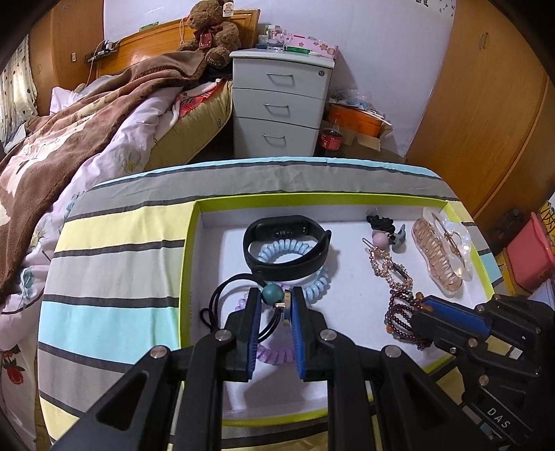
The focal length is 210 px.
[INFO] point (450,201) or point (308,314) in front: point (308,314)
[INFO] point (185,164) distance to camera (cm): 65.3
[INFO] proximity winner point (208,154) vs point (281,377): point (281,377)
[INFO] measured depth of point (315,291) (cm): 14.6
